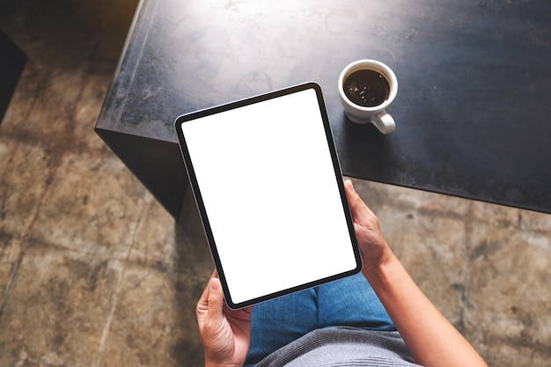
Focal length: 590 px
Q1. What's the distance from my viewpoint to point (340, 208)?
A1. 75.3 cm

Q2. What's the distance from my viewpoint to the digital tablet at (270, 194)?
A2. 75.0 cm

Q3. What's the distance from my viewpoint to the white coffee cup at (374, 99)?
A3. 77.5 cm

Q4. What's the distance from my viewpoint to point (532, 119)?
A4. 82.5 cm

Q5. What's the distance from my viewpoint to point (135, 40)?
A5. 85.1 cm

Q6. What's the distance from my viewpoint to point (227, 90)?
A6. 83.4 cm

